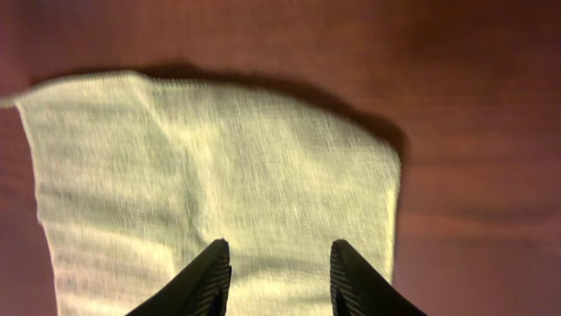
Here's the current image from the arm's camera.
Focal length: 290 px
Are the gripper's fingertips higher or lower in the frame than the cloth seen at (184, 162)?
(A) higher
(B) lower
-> B
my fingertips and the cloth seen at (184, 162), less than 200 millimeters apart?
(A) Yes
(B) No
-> A
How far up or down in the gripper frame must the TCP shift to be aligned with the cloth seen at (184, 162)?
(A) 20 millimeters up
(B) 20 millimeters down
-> B
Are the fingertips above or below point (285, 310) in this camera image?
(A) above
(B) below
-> A
